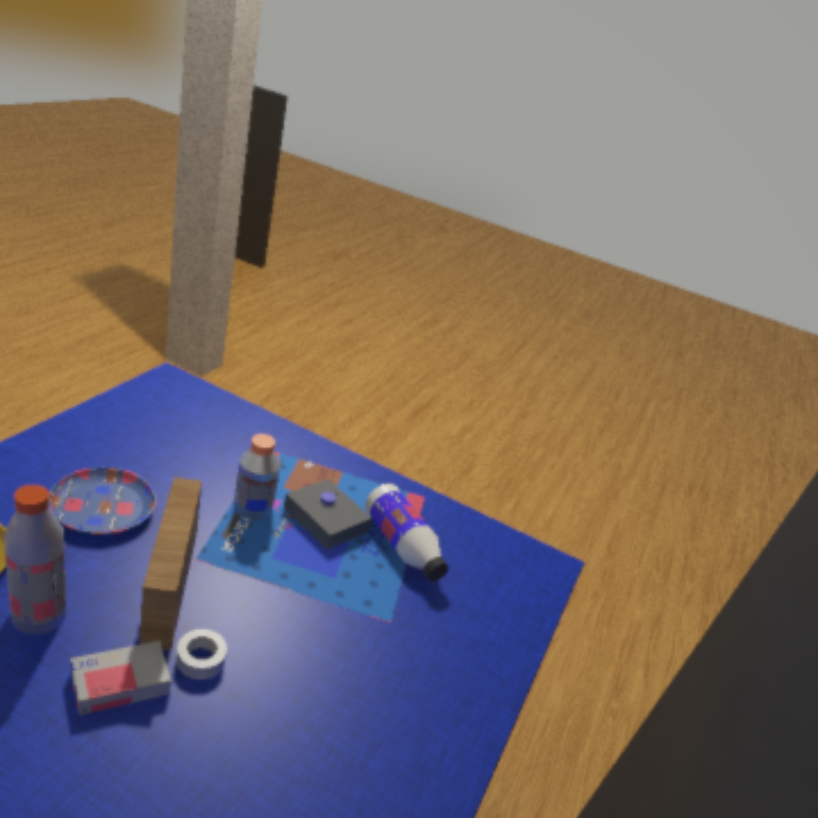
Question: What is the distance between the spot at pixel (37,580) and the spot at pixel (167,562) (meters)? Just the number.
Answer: 0.12

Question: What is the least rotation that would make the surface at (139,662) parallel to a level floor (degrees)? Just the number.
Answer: 0

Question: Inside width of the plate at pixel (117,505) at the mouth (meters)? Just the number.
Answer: 0.13

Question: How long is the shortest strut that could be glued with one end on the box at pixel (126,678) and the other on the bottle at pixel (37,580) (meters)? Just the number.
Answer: 0.06

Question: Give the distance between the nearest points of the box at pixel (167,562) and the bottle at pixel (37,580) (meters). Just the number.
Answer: 0.08

